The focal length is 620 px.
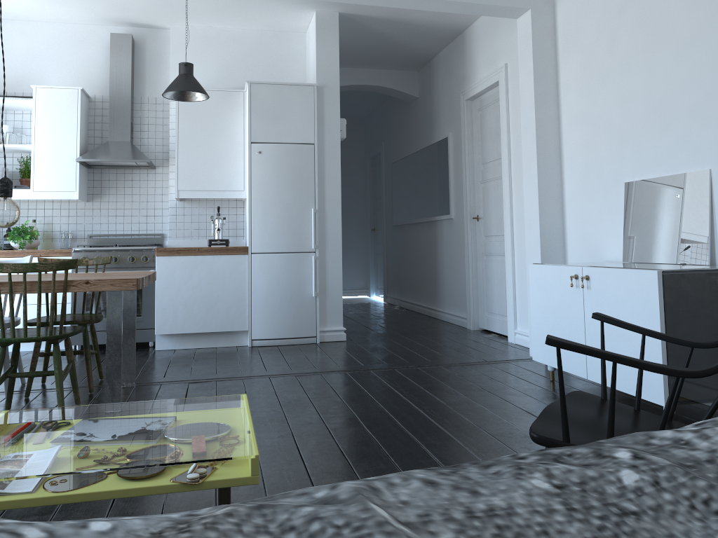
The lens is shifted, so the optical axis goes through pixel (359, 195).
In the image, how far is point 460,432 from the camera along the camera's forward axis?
2.85 metres

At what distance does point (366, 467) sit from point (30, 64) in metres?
5.34

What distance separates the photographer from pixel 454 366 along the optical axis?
4386 millimetres

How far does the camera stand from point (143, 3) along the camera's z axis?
561 centimetres

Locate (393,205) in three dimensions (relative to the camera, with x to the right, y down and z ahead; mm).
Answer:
(497, 148, 9024)

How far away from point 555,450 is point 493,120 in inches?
231

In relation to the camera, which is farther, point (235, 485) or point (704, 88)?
point (704, 88)

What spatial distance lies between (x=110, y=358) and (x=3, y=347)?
1.67 feet

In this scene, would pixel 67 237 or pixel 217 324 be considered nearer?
pixel 217 324

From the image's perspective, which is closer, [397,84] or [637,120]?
[637,120]

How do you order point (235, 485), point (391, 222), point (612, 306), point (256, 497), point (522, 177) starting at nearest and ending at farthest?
point (235, 485) → point (256, 497) → point (612, 306) → point (522, 177) → point (391, 222)

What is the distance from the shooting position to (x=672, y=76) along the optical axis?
11.6 ft

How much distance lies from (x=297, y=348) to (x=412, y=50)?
3.68 meters

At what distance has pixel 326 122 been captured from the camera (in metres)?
5.80

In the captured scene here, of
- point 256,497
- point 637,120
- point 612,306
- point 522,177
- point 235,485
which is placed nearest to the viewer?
point 235,485

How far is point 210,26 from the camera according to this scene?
6248 millimetres

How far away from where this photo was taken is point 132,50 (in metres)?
6.10

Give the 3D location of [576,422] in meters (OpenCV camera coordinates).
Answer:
(0.59, 0.61, 1.67)

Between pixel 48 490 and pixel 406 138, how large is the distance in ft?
24.3

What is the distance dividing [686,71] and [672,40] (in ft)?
0.72

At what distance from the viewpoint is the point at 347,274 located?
10605 mm

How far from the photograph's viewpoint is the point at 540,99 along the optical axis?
15.3 ft

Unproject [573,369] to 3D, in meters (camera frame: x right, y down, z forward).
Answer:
(1.22, 0.99, 3.49)
